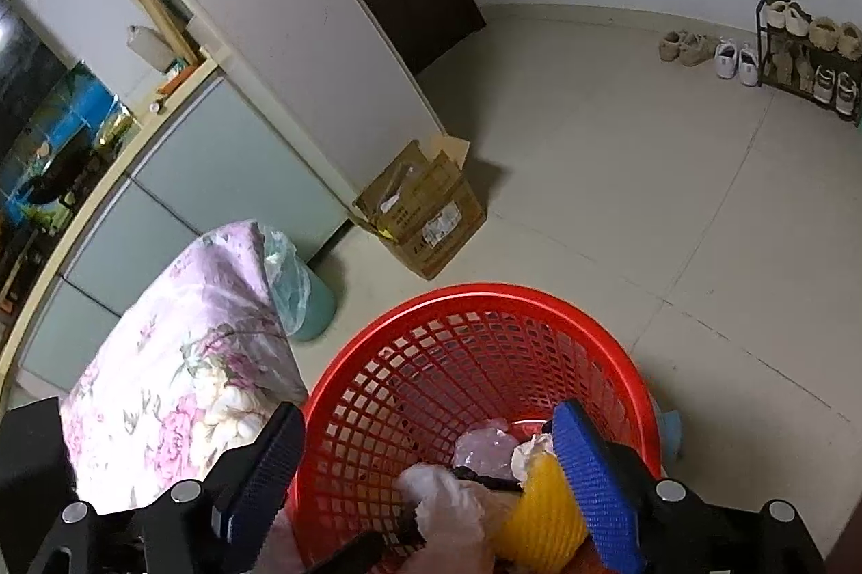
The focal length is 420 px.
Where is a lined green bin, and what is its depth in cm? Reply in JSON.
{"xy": [302, 291], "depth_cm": 117.6}
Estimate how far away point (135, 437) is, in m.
0.314
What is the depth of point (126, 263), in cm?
99.5
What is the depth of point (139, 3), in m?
0.980
